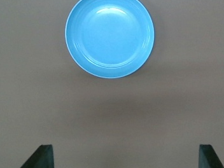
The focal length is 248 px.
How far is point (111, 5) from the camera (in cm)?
55.6
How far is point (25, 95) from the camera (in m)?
0.592
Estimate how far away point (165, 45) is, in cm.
58.3
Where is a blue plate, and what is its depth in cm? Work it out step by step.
Position in the image: (110, 34)
Edges: (65, 34), (154, 34)
Span in pixels = 154 - 65 = 89 px
Physical span ≈ 19.7 cm
Depth = focal length * physical span / span in pixels = 248 * 19.7 / 89 = 54.9 cm
